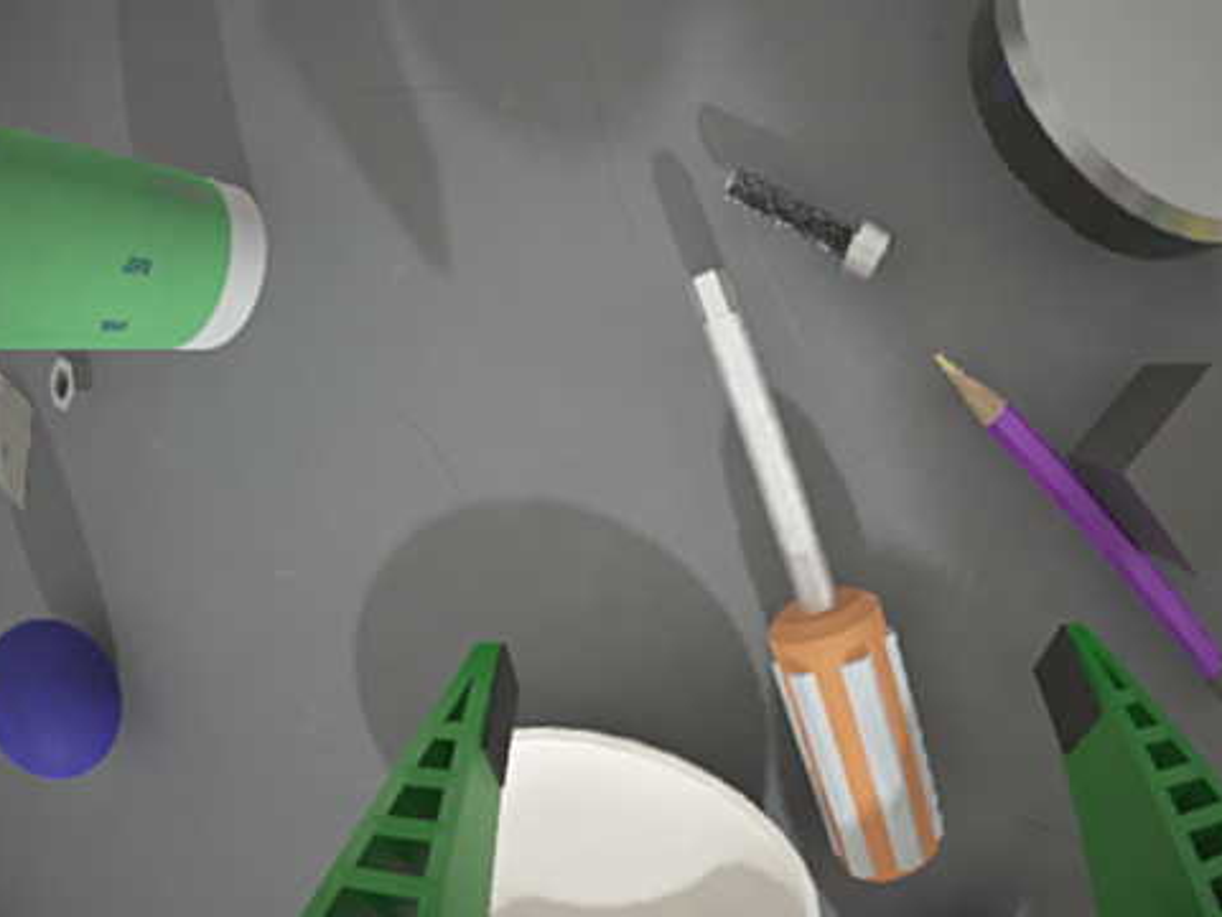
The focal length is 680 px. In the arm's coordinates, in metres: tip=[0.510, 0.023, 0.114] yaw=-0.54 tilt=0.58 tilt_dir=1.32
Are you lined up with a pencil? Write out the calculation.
Pencil: at (1098, 531)
Spot straight below the gripper: (798, 637)
Gap right in the picture ~ 0.070 m
Gap up in the picture ~ 0.020 m
Picture right, in the arm's axes = (cos(yaw), sin(yaw)) = (cos(-0.54), sin(-0.54)) = (0.858, -0.514)
Picture up, in the arm's axes = (-sin(yaw), cos(yaw)) = (0.514, 0.858)
Move = gap right * picture right + gap up * picture up = 0.070 * (0.858, -0.514) + 0.020 * (0.514, 0.858) = (0.070, -0.019) m
New position = tip + move = (0.510, 0.023) + (0.070, -0.019) = (0.580, 0.004) m
Length of the move = sqrt(0.070**2 + (-0.019)**2) = 0.073 m
Lined up (within 0.02 m)? 0.073 >= 0.02, so no
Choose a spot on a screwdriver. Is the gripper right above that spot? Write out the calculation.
Screwdriver: at (828, 643)
Spot straight below the gripper: (798, 637)
Gap right in the picture ~ 0.006 m
Gap up in the picture ~ 0.000 m
Picture right, in the arm's axes = (cos(yaw), sin(yaw)) = (cos(-0.54), sin(-0.54)) = (0.858, -0.514)
Picture up, in the arm's axes = (-sin(yaw), cos(yaw)) = (0.514, 0.858)
Move = gap right * picture right + gap up * picture up = 0.006 * (0.858, -0.514) + 0.000 * (0.514, 0.858) = (0.005, -0.003) m
New position = tip + move = (0.510, 0.023) + (0.005, -0.003) = (0.515, 0.020) m
Length of the move = sqrt(0.005**2 + (-0.003)**2) = 0.006 m
Lined up (within 0.02 m)? 0.006 < 0.02, so yes
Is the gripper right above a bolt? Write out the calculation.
Bolt: at (815, 225)
Spot straight below the gripper: (798, 637)
Gap right in the picture ~ 0.003 m
Gap up in the picture ~ 0.085 m
Picture right, in the arm's axes = (cos(yaw), sin(yaw)) = (cos(-0.54), sin(-0.54)) = (0.858, -0.514)
Picture up, in the arm's axes = (-sin(yaw), cos(yaw)) = (0.514, 0.858)
Move = gap right * picture right + gap up * picture up = 0.003 * (0.858, -0.514) + 0.085 * (0.514, 0.858) = (0.046, 0.071) m
New position = tip + move = (0.510, 0.023) + (0.046, 0.071) = (0.556, 0.094) m
Length of the move = sqrt(0.046**2 + 0.071**2) = 0.085 m
Lined up (within 0.02 m)? 0.085 >= 0.02, so no
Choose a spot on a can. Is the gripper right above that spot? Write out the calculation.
Can: at (1149, 115)
Spot straight below the gripper: (798, 637)
Gap right in the picture ~ 0.070 m
Gap up in the picture ~ 0.106 m
Picture right, in the arm's axes = (cos(yaw), sin(yaw)) = (cos(-0.54), sin(-0.54)) = (0.858, -0.514)
Picture up, in the arm's axes = (-sin(yaw), cos(yaw)) = (0.514, 0.858)
Move = gap right * picture right + gap up * picture up = 0.070 * (0.858, -0.514) + 0.106 * (0.514, 0.858) = (0.115, 0.055) m
New position = tip + move = (0.510, 0.023) + (0.115, 0.055) = (0.625, 0.078) m
Length of the move = sqrt(0.115**2 + 0.055**2) = 0.127 m
Lined up (within 0.02 m)? 0.127 >= 0.02, so no
